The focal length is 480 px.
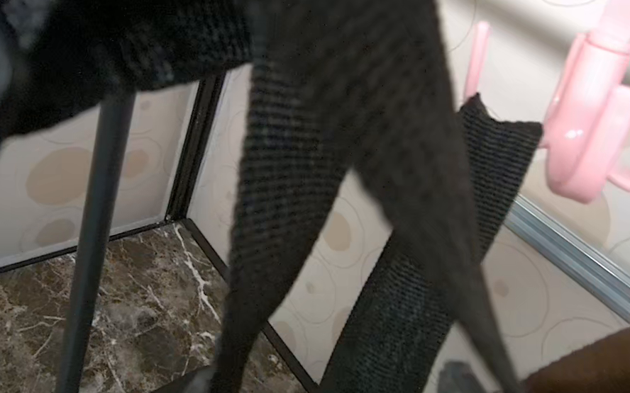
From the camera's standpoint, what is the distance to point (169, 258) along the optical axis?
857mm

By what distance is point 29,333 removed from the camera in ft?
2.227

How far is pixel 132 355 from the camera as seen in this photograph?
0.708m

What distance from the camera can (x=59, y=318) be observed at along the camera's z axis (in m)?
0.709

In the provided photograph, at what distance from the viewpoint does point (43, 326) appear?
694 millimetres

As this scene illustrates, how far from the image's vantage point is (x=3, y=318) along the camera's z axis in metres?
0.681

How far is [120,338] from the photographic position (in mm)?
720
